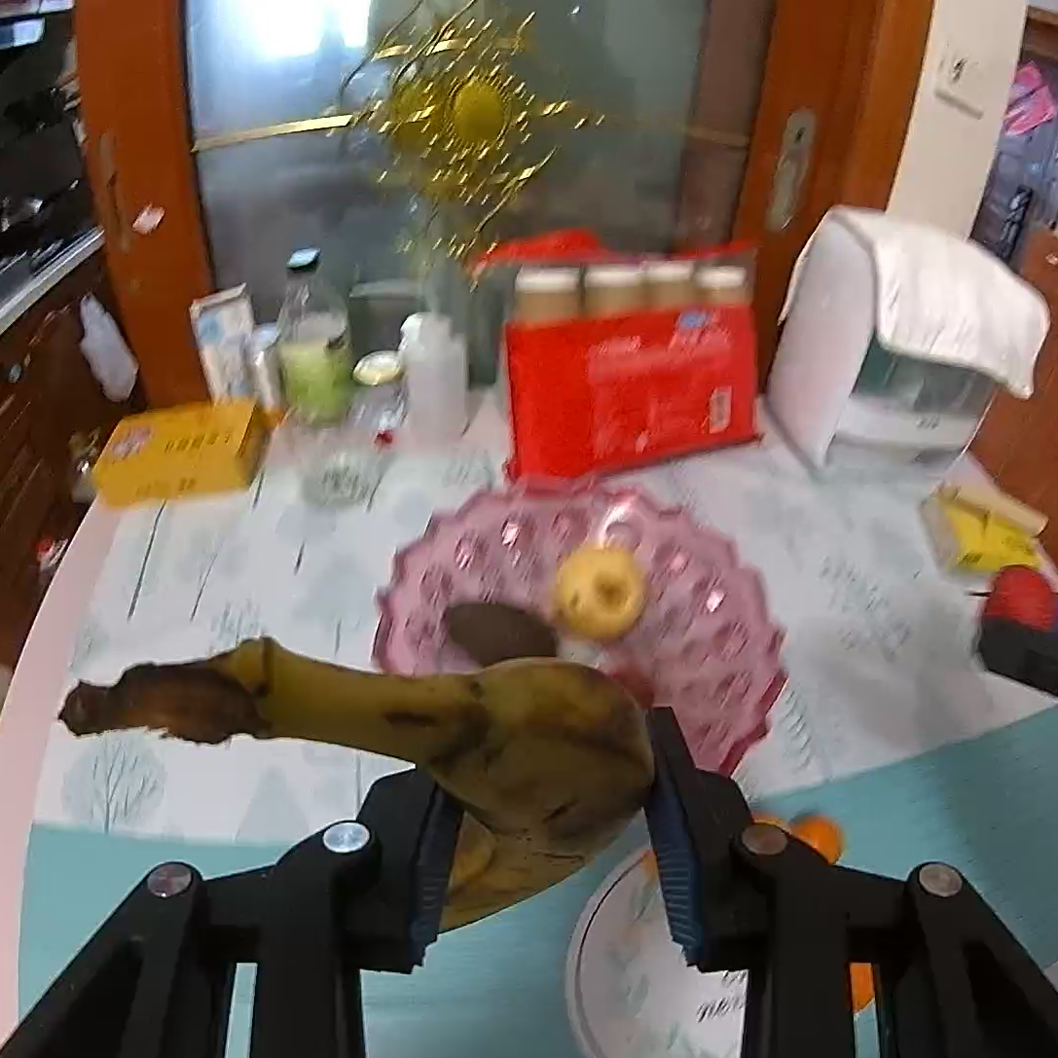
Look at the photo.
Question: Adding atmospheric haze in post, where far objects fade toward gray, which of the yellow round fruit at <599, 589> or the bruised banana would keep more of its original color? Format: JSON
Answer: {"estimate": "the bruised banana"}

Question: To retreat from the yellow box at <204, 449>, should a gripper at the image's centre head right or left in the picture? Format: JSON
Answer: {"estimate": "right"}

